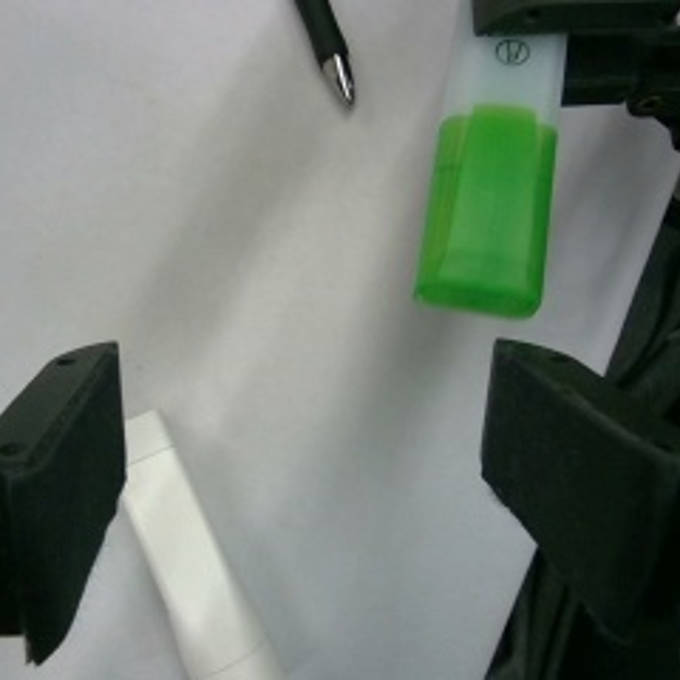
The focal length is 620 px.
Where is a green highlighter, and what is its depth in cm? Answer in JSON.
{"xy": [480, 273], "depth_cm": 13.3}
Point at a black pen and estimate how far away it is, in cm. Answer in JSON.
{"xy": [330, 49], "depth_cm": 21.6}
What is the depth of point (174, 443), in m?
0.191
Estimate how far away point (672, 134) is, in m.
0.166
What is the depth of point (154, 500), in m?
0.167
